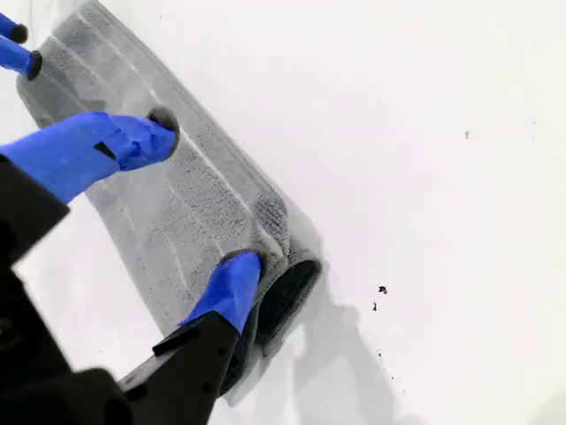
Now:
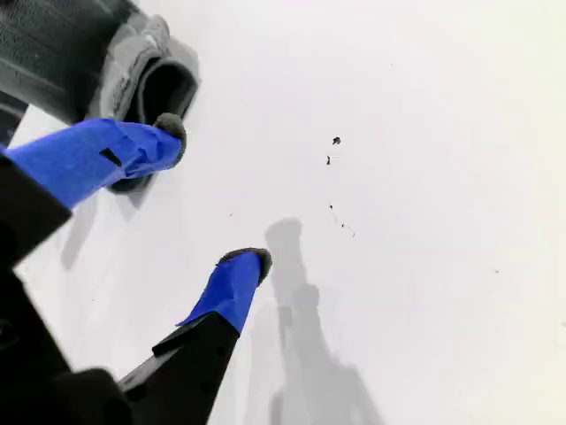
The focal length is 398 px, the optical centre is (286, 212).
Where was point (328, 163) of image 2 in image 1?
[374, 310]
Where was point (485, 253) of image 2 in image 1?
out of view
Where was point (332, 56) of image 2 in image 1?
[379, 203]
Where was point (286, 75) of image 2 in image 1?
[329, 201]
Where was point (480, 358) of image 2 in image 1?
out of view
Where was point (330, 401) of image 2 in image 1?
out of view
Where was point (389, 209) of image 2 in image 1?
[432, 374]
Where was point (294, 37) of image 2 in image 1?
[338, 164]
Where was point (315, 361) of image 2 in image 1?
out of view
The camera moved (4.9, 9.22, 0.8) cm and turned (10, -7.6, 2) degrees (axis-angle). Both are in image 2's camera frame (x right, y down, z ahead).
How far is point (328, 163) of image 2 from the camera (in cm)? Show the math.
In image 1: (374, 310)
Lens distortion: small
With the camera's turn undone = (374, 310) rotated by (-10, 7.6, -2) degrees = (444, 389)
Shift in y = 389 − 163 = 226 px
Pixels from centre = 389 − 212 = 177 px
Depth = (focal length × move down − pixels from centre × move ahead) ÷ shift = (398 × 9.22 − 177 × 0.8) ÷ 226 = (3669.56 − 141.6) ÷ 226 = 3527.96 ÷ 226 = 15.6 cm
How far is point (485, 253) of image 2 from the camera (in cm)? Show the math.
In image 1: out of view, so can't triangulate
Estimated depth ≈ 11.1 cm
